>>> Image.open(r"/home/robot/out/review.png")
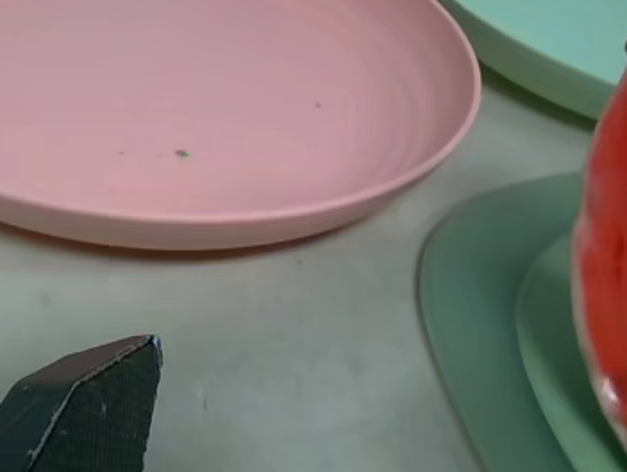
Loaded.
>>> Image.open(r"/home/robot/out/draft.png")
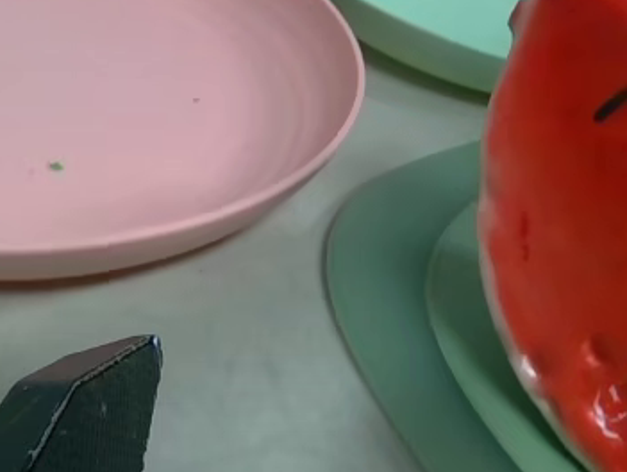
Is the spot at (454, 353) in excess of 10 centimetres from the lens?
Yes
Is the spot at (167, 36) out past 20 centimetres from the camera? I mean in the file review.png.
Yes
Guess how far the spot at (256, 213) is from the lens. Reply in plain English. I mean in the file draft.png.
Estimated at 17.0 centimetres.
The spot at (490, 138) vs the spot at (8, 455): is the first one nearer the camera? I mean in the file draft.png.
No
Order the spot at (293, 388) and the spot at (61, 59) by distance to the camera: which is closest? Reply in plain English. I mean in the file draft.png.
The spot at (293, 388) is the nearer one.
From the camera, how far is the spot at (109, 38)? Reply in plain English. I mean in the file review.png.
It's 24.1 centimetres away.
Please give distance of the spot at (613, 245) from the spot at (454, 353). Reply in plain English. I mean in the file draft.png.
It's about 4.7 centimetres.
